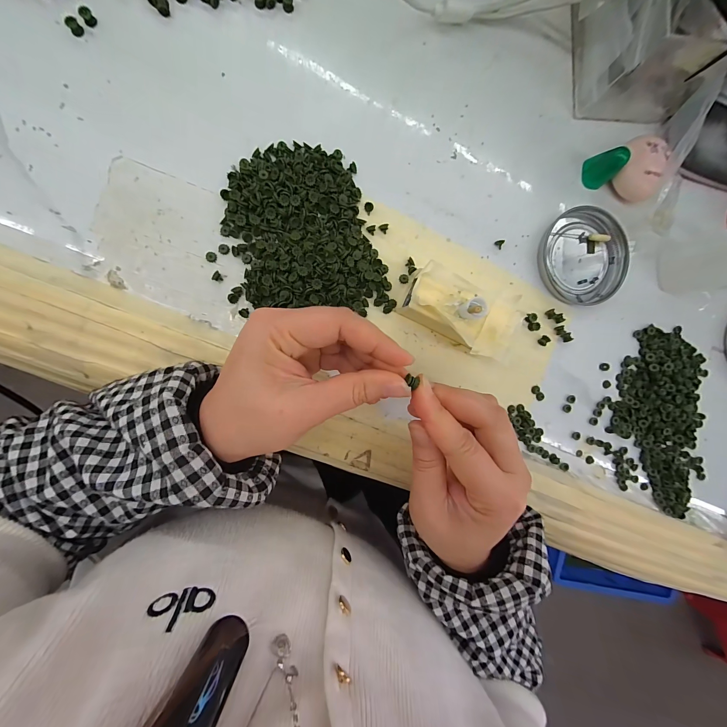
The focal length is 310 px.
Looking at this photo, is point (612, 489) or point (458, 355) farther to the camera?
point (612, 489)

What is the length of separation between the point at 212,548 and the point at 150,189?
9.36 inches

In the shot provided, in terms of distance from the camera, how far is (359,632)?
0.185 metres

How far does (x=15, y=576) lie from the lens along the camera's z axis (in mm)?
171

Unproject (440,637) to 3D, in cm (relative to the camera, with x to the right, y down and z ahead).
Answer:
(5.3, 18.9, 21.5)

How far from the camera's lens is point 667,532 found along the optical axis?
290 mm

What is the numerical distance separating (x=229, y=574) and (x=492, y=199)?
31.9cm

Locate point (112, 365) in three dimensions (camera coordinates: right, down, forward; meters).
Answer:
(-0.169, 0.002, 0.209)

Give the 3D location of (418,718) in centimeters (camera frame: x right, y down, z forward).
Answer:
(2.9, 18.7, 16.4)

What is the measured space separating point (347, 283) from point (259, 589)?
0.199 m

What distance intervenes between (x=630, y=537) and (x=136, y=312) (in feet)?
1.476

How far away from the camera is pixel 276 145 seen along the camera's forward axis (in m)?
0.221

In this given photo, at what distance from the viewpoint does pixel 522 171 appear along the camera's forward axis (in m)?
0.254

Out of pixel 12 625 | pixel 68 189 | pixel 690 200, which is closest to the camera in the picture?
pixel 12 625

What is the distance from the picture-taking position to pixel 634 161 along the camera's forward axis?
0.251 meters

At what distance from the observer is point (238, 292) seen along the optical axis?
0.732 feet

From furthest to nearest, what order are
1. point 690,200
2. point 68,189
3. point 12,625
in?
point 690,200 > point 68,189 > point 12,625

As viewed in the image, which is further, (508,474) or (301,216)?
(301,216)

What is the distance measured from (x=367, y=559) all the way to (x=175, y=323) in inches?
8.79

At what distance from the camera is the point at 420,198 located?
243 millimetres

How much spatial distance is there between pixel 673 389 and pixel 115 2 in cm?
50.9

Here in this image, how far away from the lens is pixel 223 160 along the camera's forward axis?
21.6 centimetres

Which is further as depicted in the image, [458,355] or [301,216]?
[458,355]
